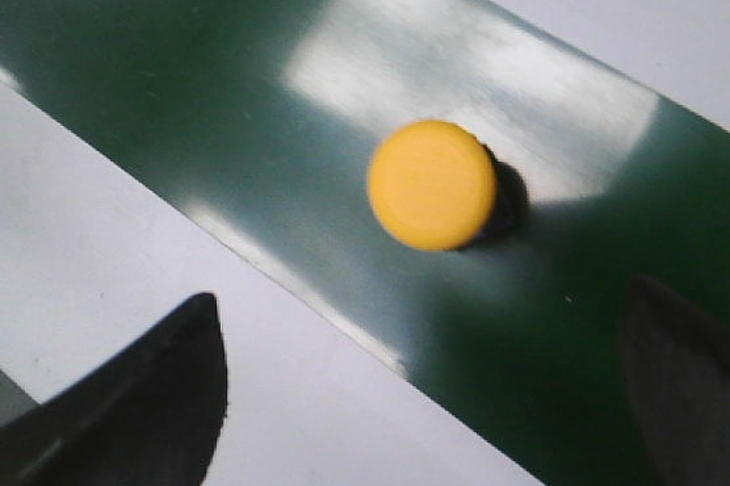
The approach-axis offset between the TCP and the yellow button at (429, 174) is 2.2in.
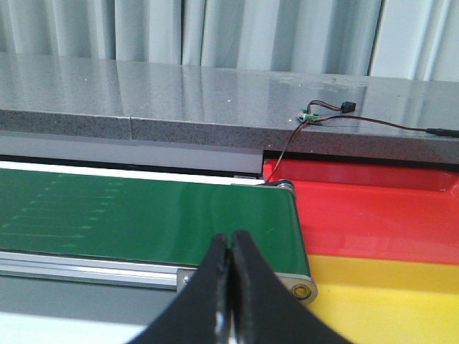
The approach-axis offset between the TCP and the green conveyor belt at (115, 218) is 8.4in.
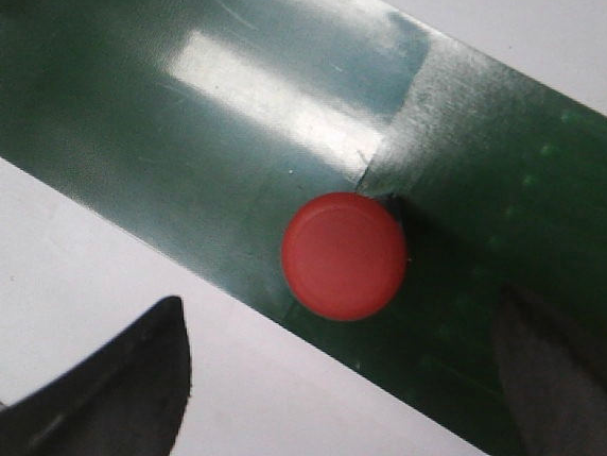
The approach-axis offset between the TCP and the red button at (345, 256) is 0.3in.
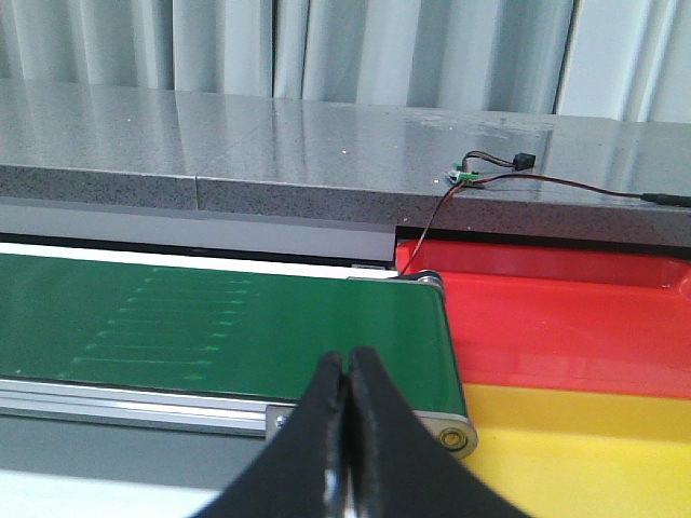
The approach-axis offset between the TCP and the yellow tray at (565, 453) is 7.6in.
